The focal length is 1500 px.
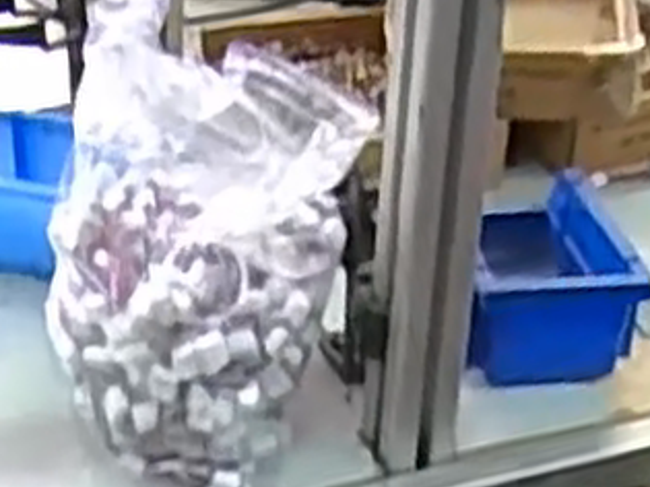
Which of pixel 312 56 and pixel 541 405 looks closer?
pixel 541 405

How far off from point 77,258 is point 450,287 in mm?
195

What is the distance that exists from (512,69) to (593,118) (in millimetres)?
65

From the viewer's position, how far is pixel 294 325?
2.490ft

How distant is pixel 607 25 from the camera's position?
45.79 inches

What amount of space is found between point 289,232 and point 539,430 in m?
0.176

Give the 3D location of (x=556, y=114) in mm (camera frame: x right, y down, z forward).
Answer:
(159, -89, 1059)

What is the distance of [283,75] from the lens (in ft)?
2.507

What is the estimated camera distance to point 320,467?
818 mm

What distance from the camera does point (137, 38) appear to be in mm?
788

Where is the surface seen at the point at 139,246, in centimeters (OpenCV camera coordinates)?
(-9.7, 0.2, 77.6)

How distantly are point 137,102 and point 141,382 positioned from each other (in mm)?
149

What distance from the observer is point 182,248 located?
2.493 ft

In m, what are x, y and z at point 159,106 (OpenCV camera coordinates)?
(-0.087, -0.072, 0.788)

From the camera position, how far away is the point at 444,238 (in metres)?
0.746

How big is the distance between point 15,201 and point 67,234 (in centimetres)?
17.5

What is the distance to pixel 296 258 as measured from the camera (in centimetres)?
78.7

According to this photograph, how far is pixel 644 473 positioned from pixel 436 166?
253 mm

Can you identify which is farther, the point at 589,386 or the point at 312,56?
the point at 312,56

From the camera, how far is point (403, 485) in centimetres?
81.0
